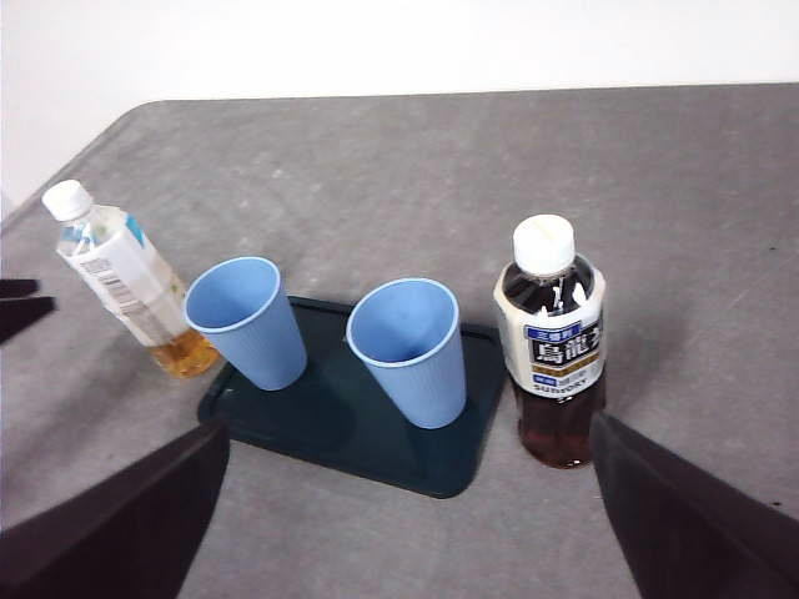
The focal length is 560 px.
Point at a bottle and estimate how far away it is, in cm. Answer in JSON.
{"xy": [104, 243], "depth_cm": 44.4}
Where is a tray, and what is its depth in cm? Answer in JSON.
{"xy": [333, 421], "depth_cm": 48.4}
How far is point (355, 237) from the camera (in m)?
0.645
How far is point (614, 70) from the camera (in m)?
0.714
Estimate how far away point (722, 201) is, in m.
0.556
